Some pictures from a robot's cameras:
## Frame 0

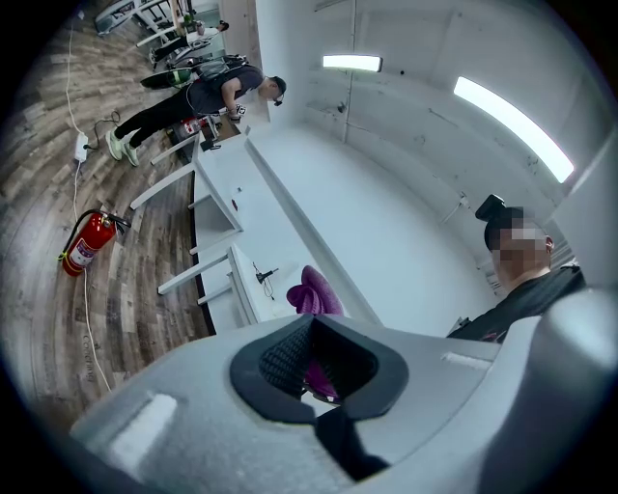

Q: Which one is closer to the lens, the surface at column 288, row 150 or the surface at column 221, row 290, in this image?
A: surface at column 221, row 290
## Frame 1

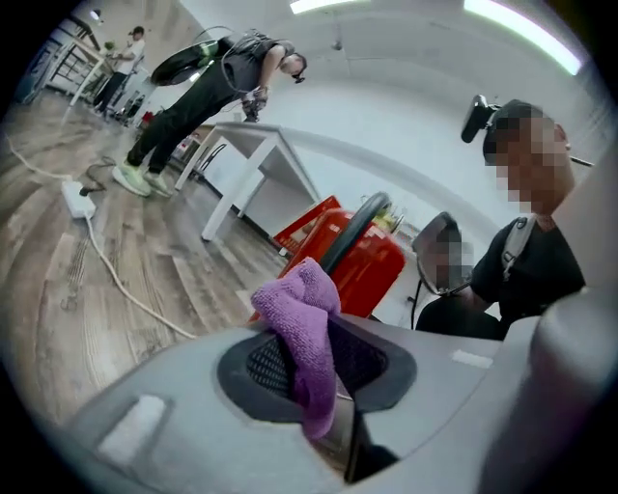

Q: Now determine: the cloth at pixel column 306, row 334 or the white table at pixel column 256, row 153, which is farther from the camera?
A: white table
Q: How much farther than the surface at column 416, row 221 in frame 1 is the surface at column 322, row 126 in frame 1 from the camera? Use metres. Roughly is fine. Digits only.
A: 0.4
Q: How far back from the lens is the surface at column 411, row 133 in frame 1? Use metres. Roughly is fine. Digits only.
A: 1.2
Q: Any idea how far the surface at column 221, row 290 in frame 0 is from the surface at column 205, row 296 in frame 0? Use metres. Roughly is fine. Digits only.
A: 0.2
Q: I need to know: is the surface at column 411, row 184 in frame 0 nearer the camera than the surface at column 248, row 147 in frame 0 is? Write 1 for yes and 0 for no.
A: 1
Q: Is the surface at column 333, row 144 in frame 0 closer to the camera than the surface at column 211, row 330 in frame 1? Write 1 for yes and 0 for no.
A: 0
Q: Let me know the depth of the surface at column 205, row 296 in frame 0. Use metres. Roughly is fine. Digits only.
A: 1.2
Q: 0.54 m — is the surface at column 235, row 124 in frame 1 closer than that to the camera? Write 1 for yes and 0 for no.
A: 0
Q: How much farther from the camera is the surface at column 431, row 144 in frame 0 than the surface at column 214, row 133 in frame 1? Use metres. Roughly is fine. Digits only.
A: 0.3
